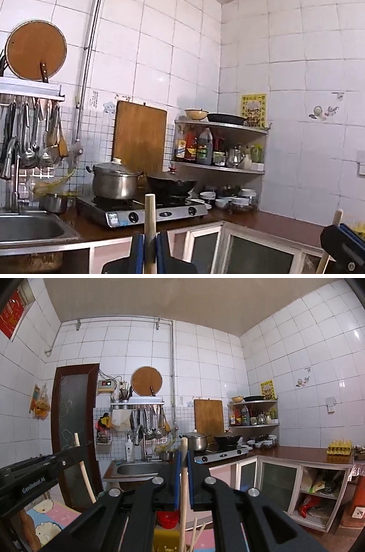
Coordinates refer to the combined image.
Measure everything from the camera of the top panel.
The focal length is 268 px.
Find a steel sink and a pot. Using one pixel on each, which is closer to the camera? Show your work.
Steel sink: pixel (15, 230), depth ≈ 104.4 cm
Pot: pixel (115, 180), depth ≈ 132.4 cm
Depths: 104.4 < 132.4
Closer: steel sink
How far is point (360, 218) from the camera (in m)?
1.386
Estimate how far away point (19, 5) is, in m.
1.193
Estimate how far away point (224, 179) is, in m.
2.254
